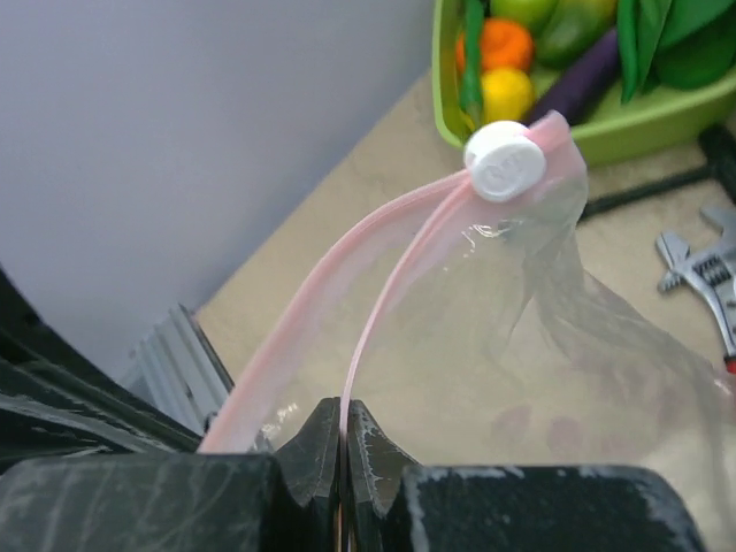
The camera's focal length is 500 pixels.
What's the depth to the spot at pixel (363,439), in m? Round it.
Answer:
0.10
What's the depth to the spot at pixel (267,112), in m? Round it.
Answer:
0.60
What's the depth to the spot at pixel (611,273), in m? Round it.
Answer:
0.44
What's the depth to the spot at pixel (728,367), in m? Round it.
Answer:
0.36
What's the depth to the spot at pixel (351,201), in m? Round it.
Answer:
0.62
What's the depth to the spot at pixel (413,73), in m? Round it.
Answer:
0.68
